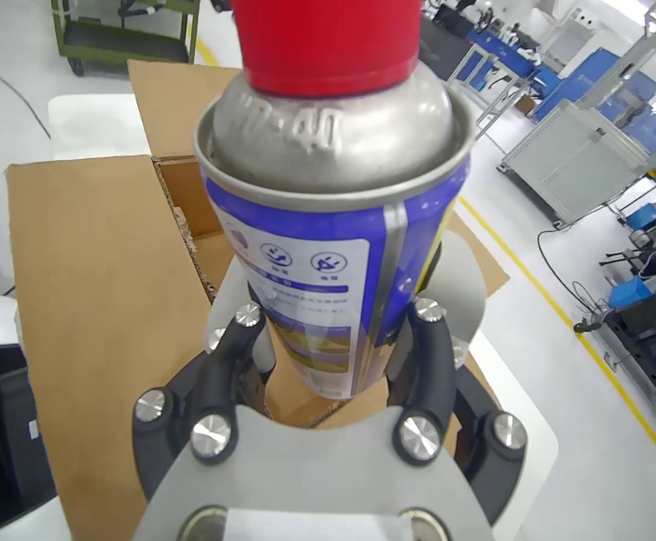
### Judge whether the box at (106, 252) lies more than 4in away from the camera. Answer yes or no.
Yes.

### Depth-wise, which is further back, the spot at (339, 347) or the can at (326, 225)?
The spot at (339, 347).

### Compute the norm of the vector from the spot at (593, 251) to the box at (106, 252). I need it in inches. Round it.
160in.

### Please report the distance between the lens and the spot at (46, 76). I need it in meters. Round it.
1.23m.

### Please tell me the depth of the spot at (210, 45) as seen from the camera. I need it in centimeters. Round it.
205cm.

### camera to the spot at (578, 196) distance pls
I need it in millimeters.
2537mm.

